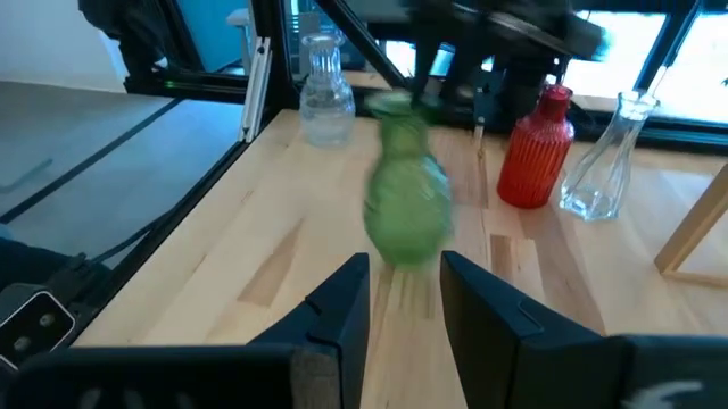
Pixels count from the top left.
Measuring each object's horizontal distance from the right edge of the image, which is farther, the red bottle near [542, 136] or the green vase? The green vase
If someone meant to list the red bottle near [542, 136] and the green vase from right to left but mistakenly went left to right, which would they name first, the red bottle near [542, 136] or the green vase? The green vase
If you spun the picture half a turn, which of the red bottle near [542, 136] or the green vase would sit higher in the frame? The green vase
